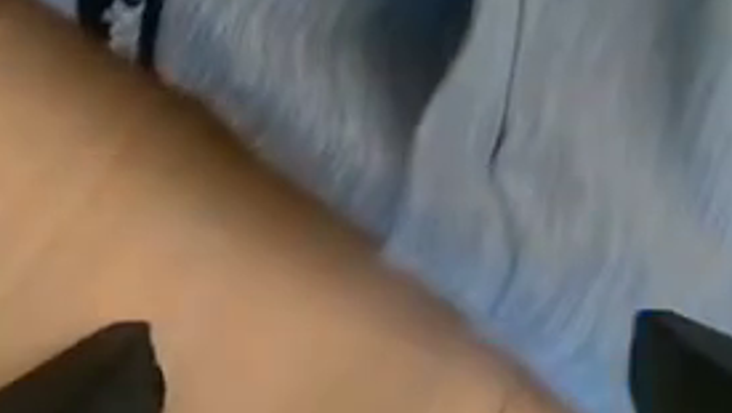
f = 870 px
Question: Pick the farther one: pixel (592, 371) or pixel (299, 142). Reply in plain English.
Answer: Of pixel (592, 371) and pixel (299, 142), the camera is farther from pixel (592, 371).

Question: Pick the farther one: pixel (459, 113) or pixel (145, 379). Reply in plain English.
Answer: Of pixel (459, 113) and pixel (145, 379), the camera is farther from pixel (459, 113).

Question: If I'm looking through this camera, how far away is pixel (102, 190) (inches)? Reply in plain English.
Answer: Pixel (102, 190) is at a depth of 4 in.

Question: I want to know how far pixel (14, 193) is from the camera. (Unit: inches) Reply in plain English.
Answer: Relative to the camera, pixel (14, 193) sits at a depth of 4 in.

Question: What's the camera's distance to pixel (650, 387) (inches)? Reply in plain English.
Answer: The z-distance from the camera to pixel (650, 387) is 4 in.

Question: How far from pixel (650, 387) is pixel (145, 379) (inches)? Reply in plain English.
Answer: In the real scene, pixel (145, 379) and pixel (650, 387) are separated by 2 in, point to point.

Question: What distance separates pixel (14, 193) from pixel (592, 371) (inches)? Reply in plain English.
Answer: distance from pixel (14, 193) to pixel (592, 371) is roughly 3 in

